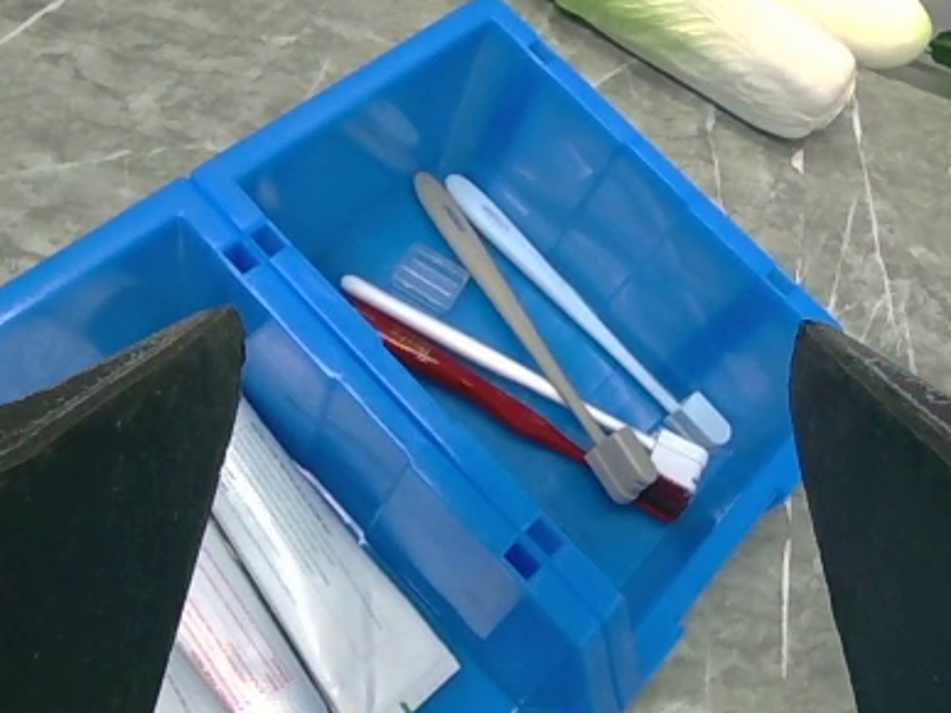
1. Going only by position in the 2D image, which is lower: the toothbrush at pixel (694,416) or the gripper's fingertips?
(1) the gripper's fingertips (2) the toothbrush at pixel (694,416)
2
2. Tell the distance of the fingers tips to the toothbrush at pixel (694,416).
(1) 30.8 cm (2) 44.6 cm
1
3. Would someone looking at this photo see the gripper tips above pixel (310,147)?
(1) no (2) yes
1
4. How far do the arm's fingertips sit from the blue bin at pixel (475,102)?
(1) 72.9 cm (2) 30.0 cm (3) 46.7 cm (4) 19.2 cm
2
